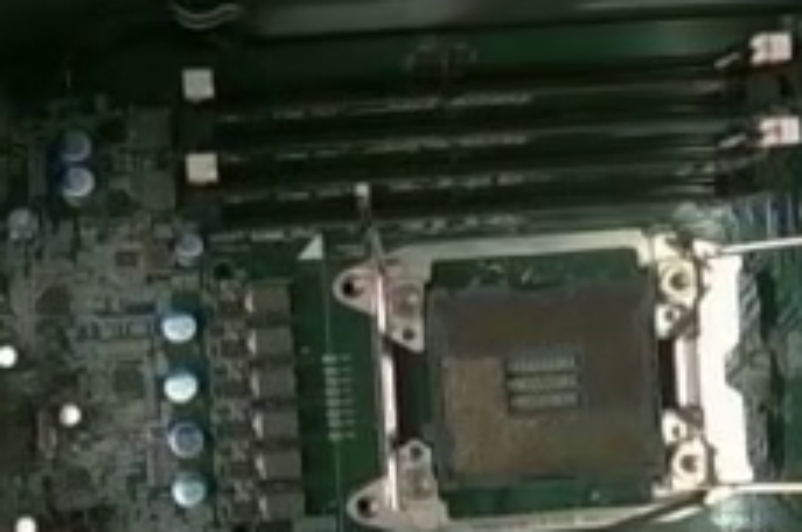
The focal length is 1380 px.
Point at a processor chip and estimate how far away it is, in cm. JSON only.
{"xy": [548, 372], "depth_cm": 35.2}
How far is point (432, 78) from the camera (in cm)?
35.0
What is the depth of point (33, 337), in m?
0.350
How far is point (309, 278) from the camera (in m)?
0.351
